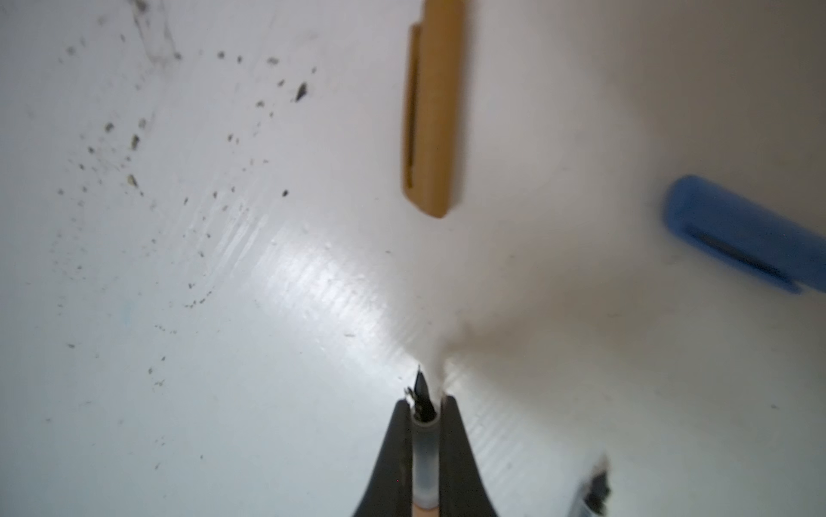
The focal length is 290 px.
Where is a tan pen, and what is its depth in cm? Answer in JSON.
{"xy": [437, 35], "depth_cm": 8.4}
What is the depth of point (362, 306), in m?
0.111
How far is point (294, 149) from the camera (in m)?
0.102
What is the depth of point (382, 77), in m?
0.095
